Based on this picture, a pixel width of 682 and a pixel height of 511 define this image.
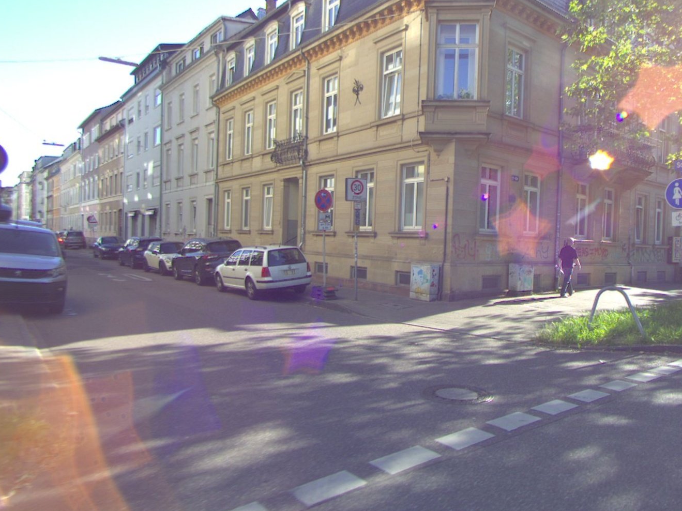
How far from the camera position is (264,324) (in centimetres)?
985

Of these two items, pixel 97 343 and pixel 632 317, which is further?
pixel 632 317

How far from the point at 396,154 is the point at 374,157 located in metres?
1.18

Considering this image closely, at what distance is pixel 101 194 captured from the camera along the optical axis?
5559 centimetres

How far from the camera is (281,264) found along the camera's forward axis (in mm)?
14444

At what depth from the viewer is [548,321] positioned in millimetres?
10355

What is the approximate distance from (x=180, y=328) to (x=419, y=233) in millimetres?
7556

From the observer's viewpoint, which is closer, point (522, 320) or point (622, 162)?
point (522, 320)

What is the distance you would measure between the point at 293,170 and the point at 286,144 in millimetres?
1268

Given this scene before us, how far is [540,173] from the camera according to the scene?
16112 mm

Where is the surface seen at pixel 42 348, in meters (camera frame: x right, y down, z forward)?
(-4.19, 1.26, 7.59)

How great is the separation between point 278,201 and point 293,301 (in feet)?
27.4

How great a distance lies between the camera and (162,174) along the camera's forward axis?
36381 mm

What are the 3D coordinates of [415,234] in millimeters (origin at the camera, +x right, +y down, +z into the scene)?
(2172, -580, 14707)

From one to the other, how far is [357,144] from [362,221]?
8.15 feet

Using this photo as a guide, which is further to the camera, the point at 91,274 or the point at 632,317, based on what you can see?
the point at 91,274

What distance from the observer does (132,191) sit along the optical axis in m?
43.7

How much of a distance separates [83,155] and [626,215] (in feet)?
207

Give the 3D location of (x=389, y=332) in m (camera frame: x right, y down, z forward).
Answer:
(0.88, 1.32, 9.15)

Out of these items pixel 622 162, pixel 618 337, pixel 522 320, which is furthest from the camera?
pixel 622 162

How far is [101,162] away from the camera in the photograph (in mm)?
55399

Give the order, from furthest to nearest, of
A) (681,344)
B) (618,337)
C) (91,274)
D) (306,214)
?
1. (91,274)
2. (306,214)
3. (618,337)
4. (681,344)

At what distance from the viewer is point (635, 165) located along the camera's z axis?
56.7 ft
